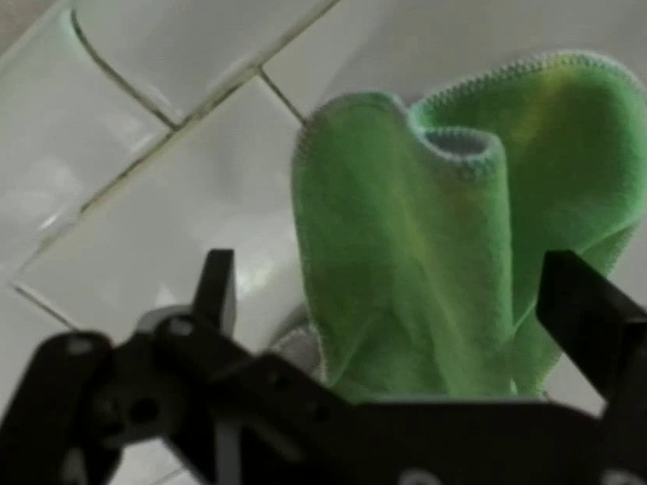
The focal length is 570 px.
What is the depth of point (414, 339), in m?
0.179
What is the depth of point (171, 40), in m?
0.151
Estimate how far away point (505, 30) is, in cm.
15.2
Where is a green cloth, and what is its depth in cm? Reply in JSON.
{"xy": [489, 175], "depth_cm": 13.8}
